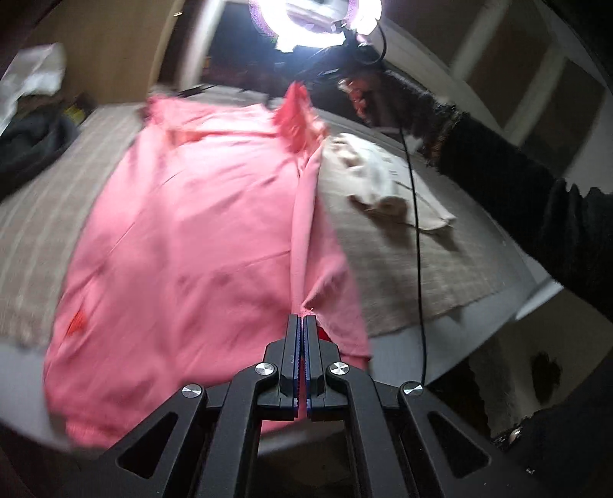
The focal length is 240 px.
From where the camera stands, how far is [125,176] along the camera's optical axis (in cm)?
22.0

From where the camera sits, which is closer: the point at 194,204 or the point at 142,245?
the point at 142,245

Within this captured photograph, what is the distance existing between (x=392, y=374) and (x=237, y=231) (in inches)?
8.63

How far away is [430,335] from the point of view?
0.851 feet

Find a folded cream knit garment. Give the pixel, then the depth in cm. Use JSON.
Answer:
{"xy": [379, 180], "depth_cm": 40.3}

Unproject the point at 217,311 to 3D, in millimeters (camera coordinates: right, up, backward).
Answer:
(-71, -43, -181)

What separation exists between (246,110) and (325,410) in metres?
0.653

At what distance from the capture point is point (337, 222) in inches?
12.91

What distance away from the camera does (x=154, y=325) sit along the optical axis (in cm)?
14.8

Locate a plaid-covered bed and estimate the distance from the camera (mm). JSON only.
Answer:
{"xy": [426, 260], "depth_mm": 363}

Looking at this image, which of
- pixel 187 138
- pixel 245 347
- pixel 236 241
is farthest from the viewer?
pixel 187 138

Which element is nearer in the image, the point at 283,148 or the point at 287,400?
the point at 287,400

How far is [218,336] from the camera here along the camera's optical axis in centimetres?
16.7

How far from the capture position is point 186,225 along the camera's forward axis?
21.9 centimetres

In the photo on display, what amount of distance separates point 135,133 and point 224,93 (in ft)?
1.337

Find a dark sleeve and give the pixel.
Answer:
(517,184)

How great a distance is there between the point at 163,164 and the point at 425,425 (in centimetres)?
35.8

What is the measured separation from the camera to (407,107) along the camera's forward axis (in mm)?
230

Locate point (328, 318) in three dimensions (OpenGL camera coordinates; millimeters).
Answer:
(22, -54, -208)

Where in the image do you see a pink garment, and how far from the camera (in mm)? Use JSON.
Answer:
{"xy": [199, 230], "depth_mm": 223}

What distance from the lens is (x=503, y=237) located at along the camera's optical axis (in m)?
0.910
